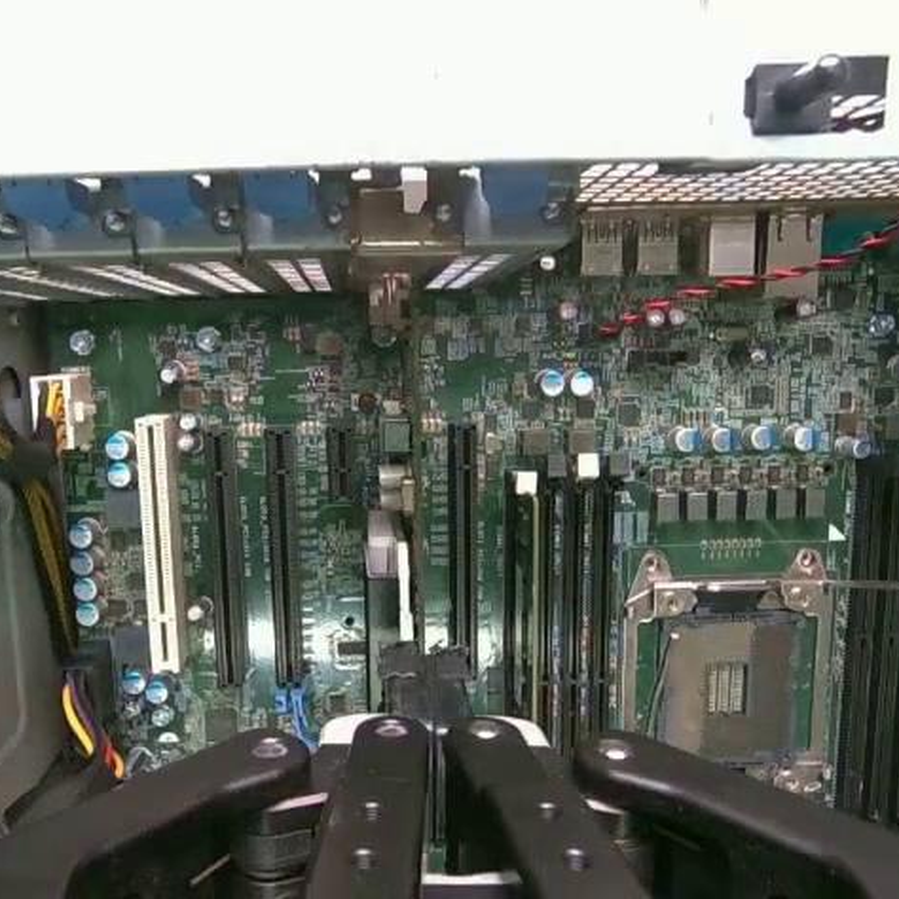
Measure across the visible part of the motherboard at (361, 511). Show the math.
True size: about 27.9 cm
Edge pixels: (70, 510), (864, 514)
Apparent size = sqrt((864 - 70)^2 + (514 - 510)^2) = 794 px
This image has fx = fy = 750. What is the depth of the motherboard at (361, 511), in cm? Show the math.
Depth = focal length * true size / apparent size = 750 * 27.9 / 794 = 26.4 cm
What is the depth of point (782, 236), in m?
0.221
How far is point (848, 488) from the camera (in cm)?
26.2
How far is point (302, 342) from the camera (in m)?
0.250
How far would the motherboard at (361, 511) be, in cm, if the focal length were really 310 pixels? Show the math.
Depth = focal length * true size / apparent size = 310 * 27.9 / 794 = 10.9 cm
